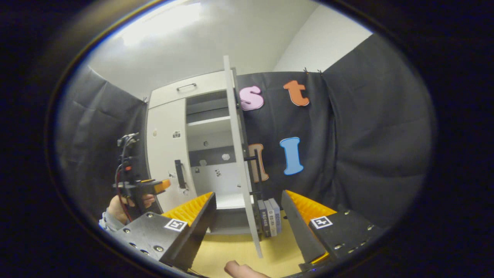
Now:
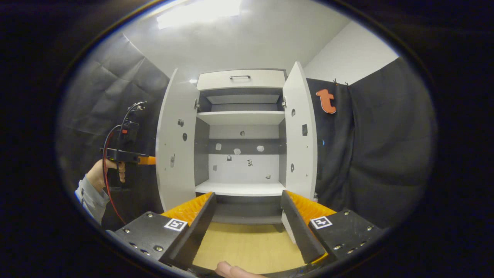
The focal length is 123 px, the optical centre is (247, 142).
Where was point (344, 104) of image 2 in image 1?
[318, 94]
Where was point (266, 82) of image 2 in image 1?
[211, 86]
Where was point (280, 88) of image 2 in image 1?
[225, 90]
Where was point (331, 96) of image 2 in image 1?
[301, 87]
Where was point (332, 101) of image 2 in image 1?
[304, 92]
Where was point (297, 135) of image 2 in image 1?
[236, 144]
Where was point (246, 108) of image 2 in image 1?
[204, 116]
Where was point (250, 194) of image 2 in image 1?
hidden
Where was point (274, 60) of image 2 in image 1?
[243, 59]
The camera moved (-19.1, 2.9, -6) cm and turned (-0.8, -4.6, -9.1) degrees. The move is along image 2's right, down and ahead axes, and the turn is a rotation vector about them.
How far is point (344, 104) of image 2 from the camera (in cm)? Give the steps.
Match in image 1: (318, 94)
Lens distortion: too large to triangulate
Depth: about 93.8 cm
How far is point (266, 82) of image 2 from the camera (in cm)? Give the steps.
Match in image 1: (211, 86)
Lens distortion: too large to triangulate
Depth: about 62.7 cm
